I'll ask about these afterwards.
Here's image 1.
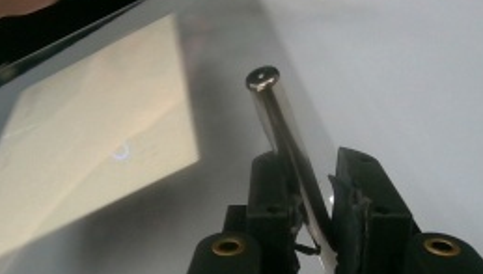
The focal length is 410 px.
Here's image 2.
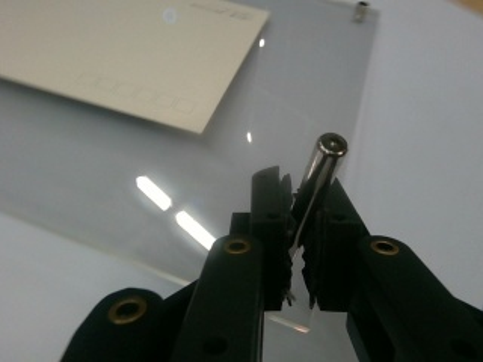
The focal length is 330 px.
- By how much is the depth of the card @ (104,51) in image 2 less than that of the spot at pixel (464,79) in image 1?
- 0.036 meters
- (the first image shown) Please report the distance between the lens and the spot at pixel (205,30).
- 0.433 meters
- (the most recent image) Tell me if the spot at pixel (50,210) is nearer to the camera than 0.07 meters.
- no
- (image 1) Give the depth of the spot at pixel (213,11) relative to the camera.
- 0.466 meters
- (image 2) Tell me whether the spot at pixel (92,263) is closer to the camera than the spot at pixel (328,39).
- yes
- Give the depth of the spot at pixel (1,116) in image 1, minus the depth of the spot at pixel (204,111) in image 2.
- 0.284 meters
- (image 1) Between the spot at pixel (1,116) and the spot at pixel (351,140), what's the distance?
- 0.403 meters
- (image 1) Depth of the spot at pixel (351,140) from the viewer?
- 0.237 meters
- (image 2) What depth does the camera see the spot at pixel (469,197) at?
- 0.170 meters
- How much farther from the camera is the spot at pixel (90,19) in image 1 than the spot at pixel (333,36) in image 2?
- 0.370 meters
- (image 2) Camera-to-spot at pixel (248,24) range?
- 0.234 meters
